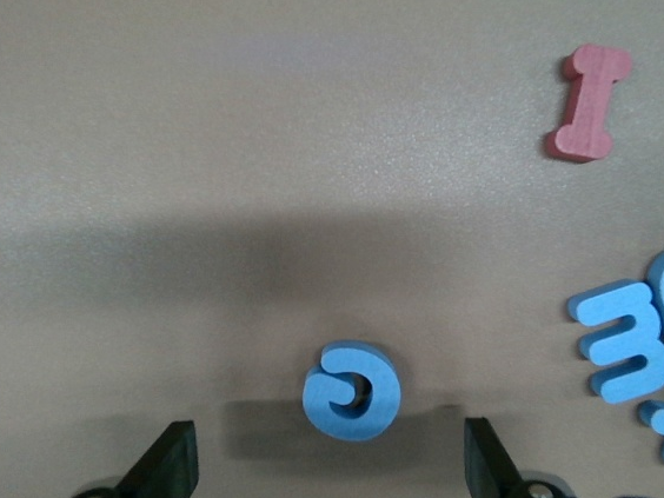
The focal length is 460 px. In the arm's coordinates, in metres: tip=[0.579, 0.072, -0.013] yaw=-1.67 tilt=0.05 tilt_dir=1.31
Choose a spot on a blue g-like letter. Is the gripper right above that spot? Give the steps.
Blue g-like letter: at (333, 411)
Where the gripper would land: (331, 426)
Gap right in the image: about 0.003 m
Gap up in the image: about 0.013 m
Image right, in the arm's axes = (cos(yaw), sin(yaw)) = (cos(-1.67), sin(-1.67)) = (-0.099, -0.995)
Image up, in the arm's axes = (-sin(yaw), cos(yaw)) = (0.995, -0.099)
Move = gap right * image right + gap up * image up = 0.003 * (-0.099, -0.995) + 0.013 * (0.995, -0.099) = (0.013, -0.004) m
Target = tip + move = (0.579, 0.072) + (0.013, -0.004) = (0.592, 0.068) m
Distance to move = sqrt(0.013^2 + (-0.004)^2) = 0.014 m
Lined up (within 0.02 m)? 0.014 < 0.02, so yes
